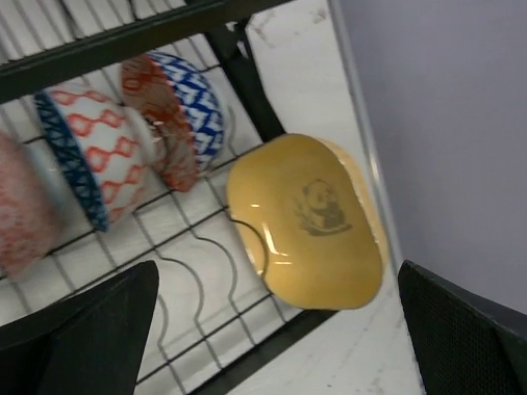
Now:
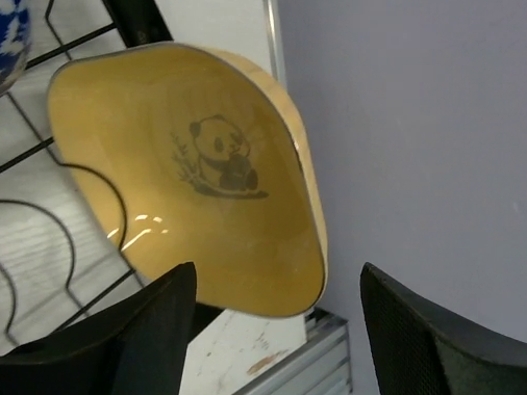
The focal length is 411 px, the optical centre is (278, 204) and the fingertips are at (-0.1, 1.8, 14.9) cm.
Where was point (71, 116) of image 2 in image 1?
[238, 189]
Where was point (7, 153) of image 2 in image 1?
[205, 213]
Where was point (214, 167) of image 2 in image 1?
[318, 214]
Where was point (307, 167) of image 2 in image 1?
[365, 200]
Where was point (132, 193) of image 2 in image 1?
[270, 238]
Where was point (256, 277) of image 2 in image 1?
[344, 288]
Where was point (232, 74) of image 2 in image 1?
[324, 149]
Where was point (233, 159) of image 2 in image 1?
[329, 205]
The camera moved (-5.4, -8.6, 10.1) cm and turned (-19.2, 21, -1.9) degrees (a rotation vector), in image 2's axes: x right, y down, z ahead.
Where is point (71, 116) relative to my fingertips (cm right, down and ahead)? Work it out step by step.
Same point in image 1: (238, 189)
Lens distortion: small
Without the rotation = (238, 189) rotated by (19.2, -21, 1.9) degrees = (64, 27)
Parallax in y = 27 - 116 = -89 px
Pixels from centre = 27 - 204 = -177 px
Depth = (focal length * move down - pixels from centre * move ahead) / parallax = (411 * (-8.6) - (-177) * 10.1) / (-89) = (-3534.6 - (-1787.7)) / (-89) = -1746.9 / (-89) = 19.6 cm
Right of the camera ≈ -10.0 cm
Down from the camera ≈ -4.3 cm
From the fingertips = (right, down, depth) - fingertips = (-10.0, -4.3, 19.6) - (-0.1, 1.8, 14.9) = (-9.9, -6.1, 4.7) cm
Is that point where the fingertips would close? no
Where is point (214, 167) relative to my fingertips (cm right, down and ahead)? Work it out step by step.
Same point in image 1: (318, 214)
Lens distortion: small
Without the rotation = (318, 214) rotated by (19.2, -21, 1.9) degrees = (163, 67)
Parallax in y = 67 - 167 = -100 px
Pixels from centre = 67 - 204 = -137 px
Depth = (focal length * move down - pixels from centre * move ahead) / parallax = (411 * (-8.6) - (-137) * 10.1) / (-100) = (-3534.6 - (-1383.7)) / (-100) = -2150.9 / (-100) = 21.5 cm
Right of the camera = (x - centre x) * depth / focal length = (214 - 278) * 21.5 / 411 = -3.3 cm
Down from the camera = (y - centre y) * depth / focal length = (167 - 204) * 21.5 / 411 = -1.9 cm
From the fingertips = (right, down, depth) - fingertips = (-3.3, -1.9, 21.5) - (-0.1, 1.8, 14.9) = (-3.2, -3.7, 6.6) cm
Is that point where the fingertips would close? no
